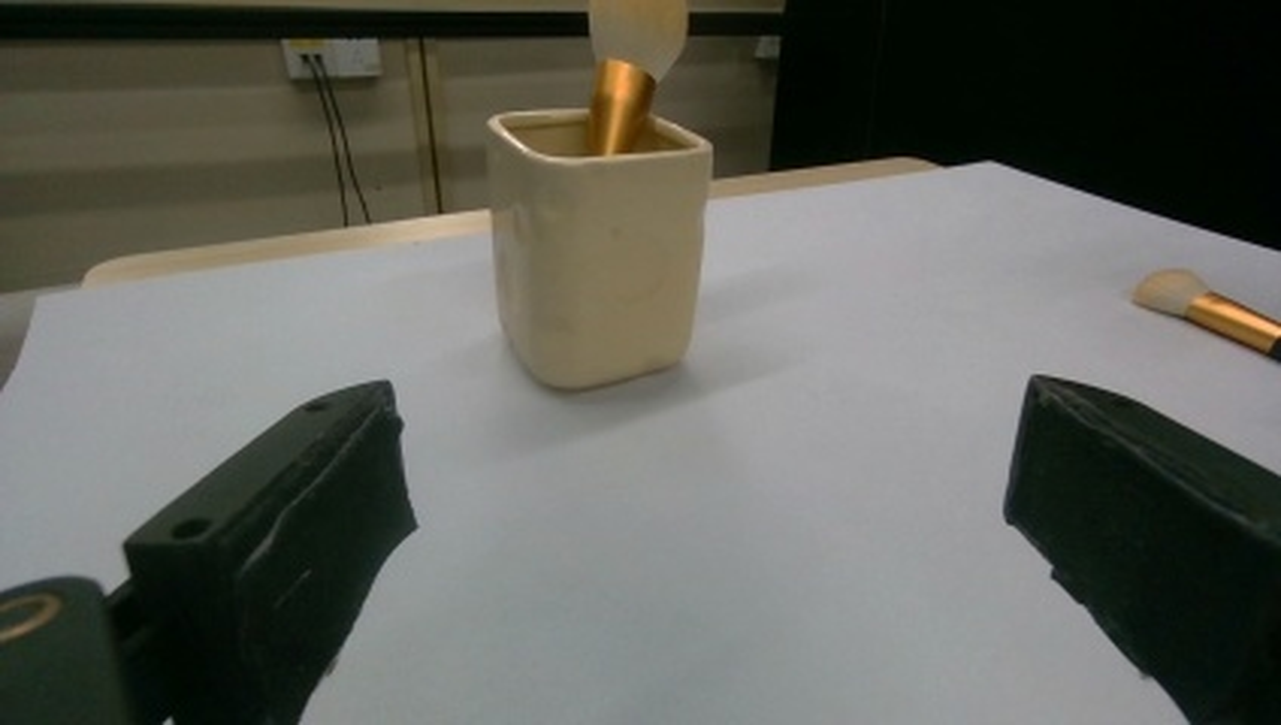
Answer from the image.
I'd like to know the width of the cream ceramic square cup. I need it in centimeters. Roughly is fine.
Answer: 9
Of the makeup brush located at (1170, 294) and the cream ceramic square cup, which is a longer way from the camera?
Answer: makeup brush
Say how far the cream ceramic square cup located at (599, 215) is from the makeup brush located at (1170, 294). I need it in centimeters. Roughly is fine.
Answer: 38
